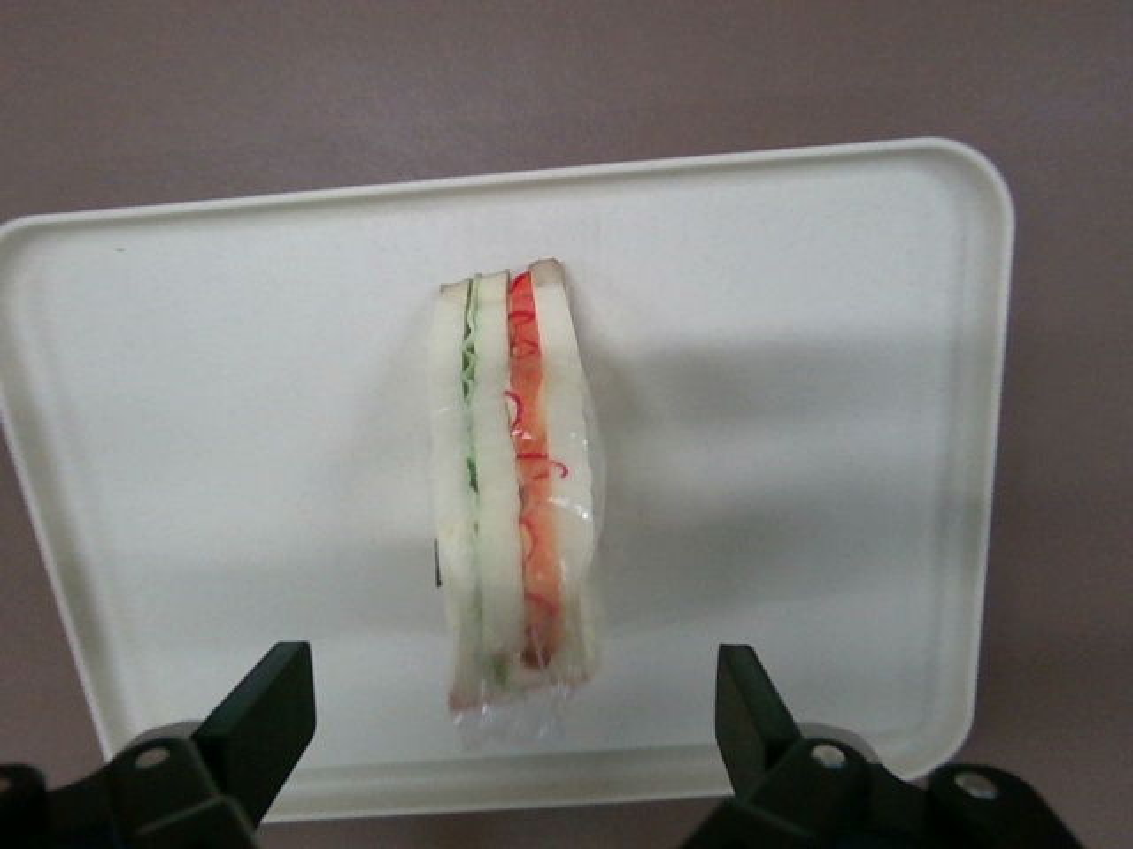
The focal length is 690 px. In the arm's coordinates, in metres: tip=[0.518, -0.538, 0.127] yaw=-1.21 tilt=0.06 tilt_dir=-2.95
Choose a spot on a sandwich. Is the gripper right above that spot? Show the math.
Sandwich: pixel (514, 487)
Going straight down, the gripper lands at: (527, 606)
Gap right in the picture ≈ -0.005 m
Gap up in the picture ≈ 0.026 m
Picture right, in the arm's axes = (cos(yaw), sin(yaw)) = (cos(-1.21), sin(-1.21)) = (0.353, -0.936)
Picture up, in the arm's axes = (-sin(yaw), cos(yaw)) = (0.936, 0.353)
Move = gap right × picture right + gap up × picture up = -0.005 × (0.353, -0.936) + 0.026 × (0.936, 0.353) = (0.023, 0.014) m
Goal = tip + move = (0.518, -0.538) + (0.023, 0.014) = (0.541, -0.524) m
Distance to move = √(0.023² + 0.014²) = 0.027 m
Lined up (within 0.02 m)? 0.027 ≥ 0.02, so no
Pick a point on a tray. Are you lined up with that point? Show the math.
Tray: pixel (831, 354)
Going straight down, the gripper lands at: (527, 606)
Gap right in the picture ≈ 0.112 m
Gap up in the picture ≈ 0.057 m
Picture right, in the arm's axes = (cos(yaw), sin(yaw)) = (cos(-1.21), sin(-1.21)) = (0.353, -0.936)
Picture up, in the arm's axes = (-sin(yaw), cos(yaw)) = (0.936, 0.353)
Move = gap right × picture right + gap up × picture up = 0.112 × (0.353, -0.936) + 0.057 × (0.936, 0.353) = (0.093, -0.085) m
Goal = tip + move = (0.518, -0.538) + (0.093, -0.085) = (0.611, -0.623) m
Distance to move = √(0.093² + (-0.085)²) = 0.126 m
Lined up (within 0.02 m)? 0.126 ≥ 0.02, so no
